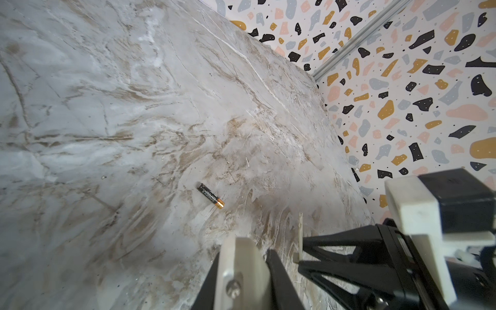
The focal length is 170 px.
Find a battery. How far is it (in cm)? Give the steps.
Location: (216, 200)
Edge pixels: (199, 185), (223, 207)
Size in the image = sqrt((223 - 199)**2 + (207 - 185)**2) = 33 px
Physical size ~ 4.3 cm
Depth = focal length * physical size / size in the image = 170 * 4.3 / 33 = 22.2 cm
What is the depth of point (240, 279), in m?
0.061
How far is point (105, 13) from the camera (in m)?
0.254
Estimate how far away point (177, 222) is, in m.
0.210
